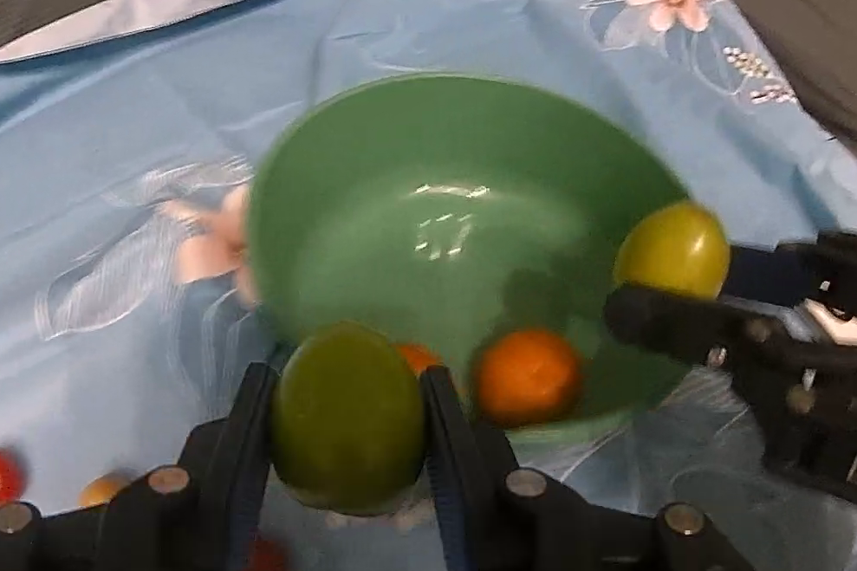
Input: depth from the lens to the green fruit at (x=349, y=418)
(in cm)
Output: approximately 9.4 cm
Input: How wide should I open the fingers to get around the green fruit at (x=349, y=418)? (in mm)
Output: approximately 30 mm
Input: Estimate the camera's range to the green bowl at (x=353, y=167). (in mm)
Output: approximately 285 mm
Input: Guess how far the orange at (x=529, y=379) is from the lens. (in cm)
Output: approximately 20.2 cm
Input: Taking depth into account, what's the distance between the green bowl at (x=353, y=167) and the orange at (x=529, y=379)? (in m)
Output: approximately 0.145 m
